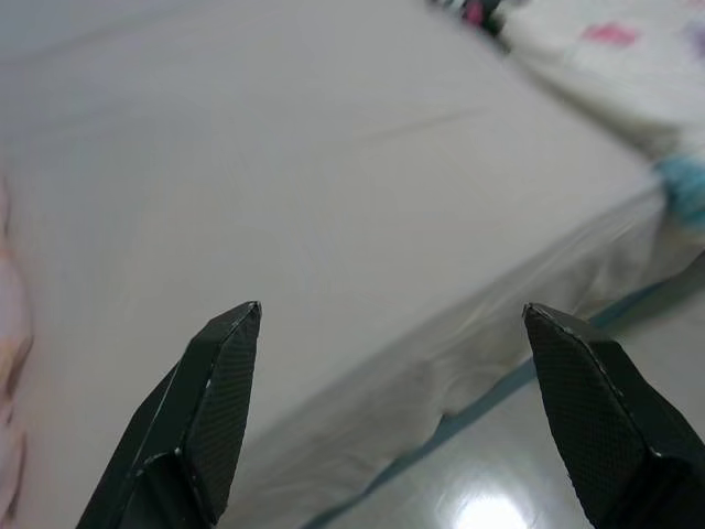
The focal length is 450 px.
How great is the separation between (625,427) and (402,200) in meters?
0.438

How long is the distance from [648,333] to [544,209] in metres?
0.609

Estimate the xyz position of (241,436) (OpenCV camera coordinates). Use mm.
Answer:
(-24, 37, 95)

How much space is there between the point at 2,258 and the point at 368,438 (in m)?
0.437

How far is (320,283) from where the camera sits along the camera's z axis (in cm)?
44.1

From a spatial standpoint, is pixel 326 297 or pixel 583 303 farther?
pixel 583 303

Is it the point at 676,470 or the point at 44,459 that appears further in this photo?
the point at 44,459

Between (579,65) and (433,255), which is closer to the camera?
(433,255)

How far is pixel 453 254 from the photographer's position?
1.485 ft

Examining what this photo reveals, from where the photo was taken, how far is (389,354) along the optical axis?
40.8cm

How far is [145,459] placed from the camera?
64mm

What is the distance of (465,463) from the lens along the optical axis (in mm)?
779

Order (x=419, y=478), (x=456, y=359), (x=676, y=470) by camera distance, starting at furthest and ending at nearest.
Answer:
1. (x=419, y=478)
2. (x=456, y=359)
3. (x=676, y=470)

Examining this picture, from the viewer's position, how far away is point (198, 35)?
81.3 centimetres

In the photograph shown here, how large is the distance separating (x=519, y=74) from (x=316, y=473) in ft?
1.871

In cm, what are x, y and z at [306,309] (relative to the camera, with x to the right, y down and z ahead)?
(-4.7, 4.6, 42.6)

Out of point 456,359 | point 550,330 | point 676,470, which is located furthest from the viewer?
point 456,359

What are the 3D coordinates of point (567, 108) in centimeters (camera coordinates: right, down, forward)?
(26.4, -19.0, 56.8)

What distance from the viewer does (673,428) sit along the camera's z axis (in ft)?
0.228

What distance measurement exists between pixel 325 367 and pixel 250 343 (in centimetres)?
29.8

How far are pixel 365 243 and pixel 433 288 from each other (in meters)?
0.086

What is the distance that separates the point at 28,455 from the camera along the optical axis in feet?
1.213

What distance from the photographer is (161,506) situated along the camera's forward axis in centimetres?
6.7
